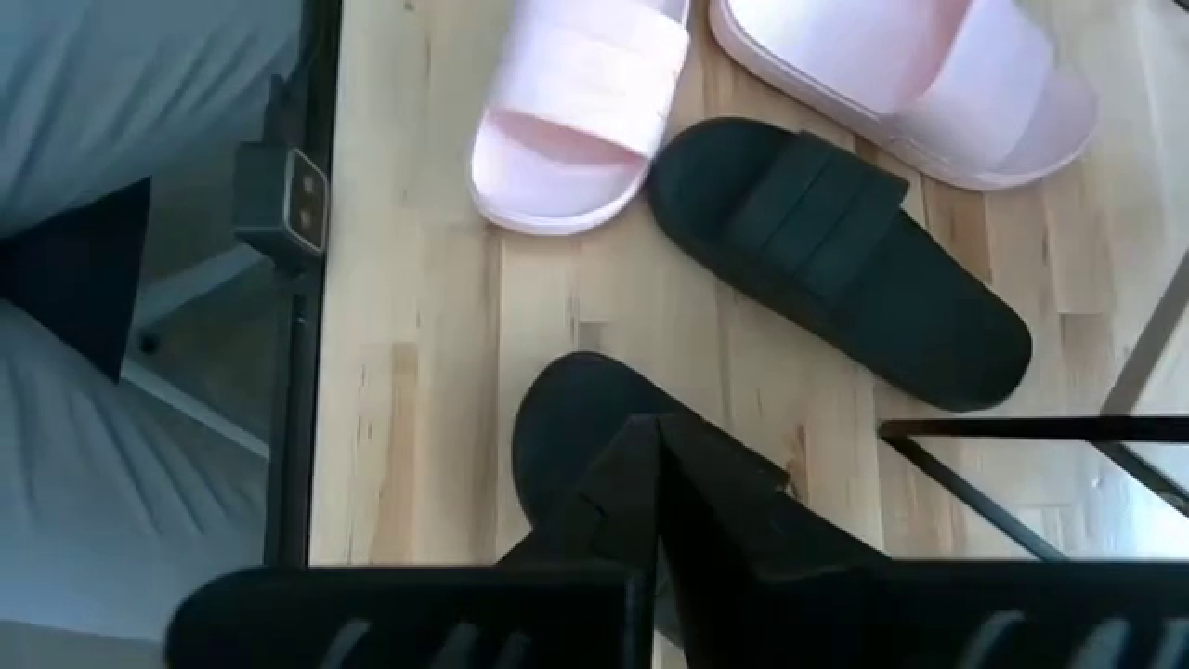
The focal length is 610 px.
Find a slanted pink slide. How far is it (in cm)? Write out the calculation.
Pixel: (580, 101)
Edge pixels: (495, 84), (663, 133)
Size in pixels = √((663 − 495)² + (133 − 84)²) = 175 px
Real size ≈ 9.0 cm
Depth = focal length × real size / size in pixels = 610 × 9.0 / 175 = 31.4 cm
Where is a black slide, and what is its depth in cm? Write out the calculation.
Pixel: (773, 205)
Edge pixels: (669, 143), (1028, 360)
Size in pixels = √((1028 − 669)² + (360 − 143)²) = 419 px
Real size ≈ 24.0 cm
Depth = focal length × real size / size in pixels = 610 × 24.0 / 419 = 34.9 cm
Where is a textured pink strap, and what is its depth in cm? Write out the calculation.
Pixel: (591, 62)
Edge pixels: (508, 37), (673, 89)
Size in pixels = √((673 − 508)² + (89 − 37)²) = 173 px
Real size ≈ 8.9 cm
Depth = focal length × real size / size in pixels = 610 × 8.9 / 173 = 31.4 cm
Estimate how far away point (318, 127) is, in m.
0.337
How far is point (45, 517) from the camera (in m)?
0.448
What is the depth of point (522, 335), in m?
0.336
